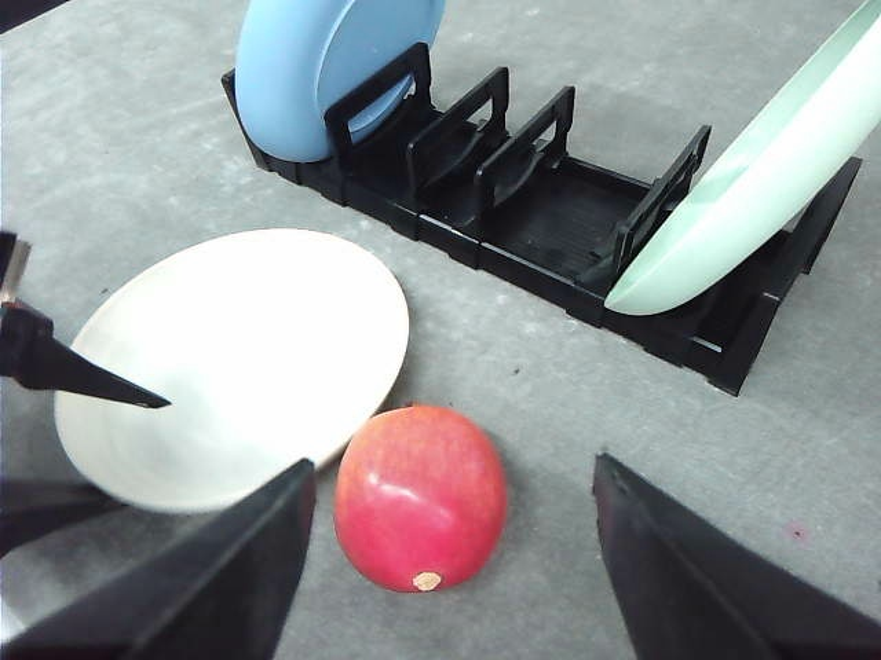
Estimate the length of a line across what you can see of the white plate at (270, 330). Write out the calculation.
True span ≈ 20.3 cm
Opposite edges: (61, 438), (403, 295)
Span in pixels = √((403 - 61)² + (438 - 295)²) = 371 px
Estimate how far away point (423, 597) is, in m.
0.29
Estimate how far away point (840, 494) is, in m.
0.30
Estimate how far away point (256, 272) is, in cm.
42.5
